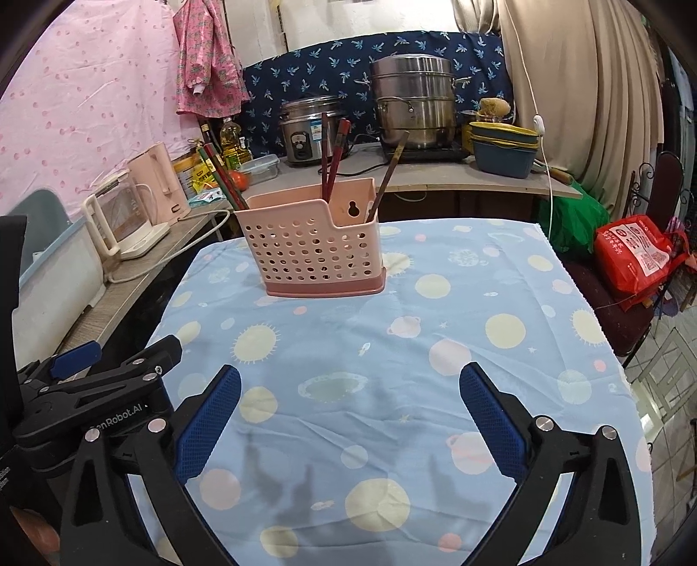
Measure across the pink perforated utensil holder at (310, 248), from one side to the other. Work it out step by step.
True size ≈ 16.2 cm
Edge pixels: (303, 186), (317, 297)
Size in pixels = √((317 − 303)² + (297 − 186)²) = 112 px
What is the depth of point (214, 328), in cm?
37.7
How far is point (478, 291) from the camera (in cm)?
34.6
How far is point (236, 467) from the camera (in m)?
0.210
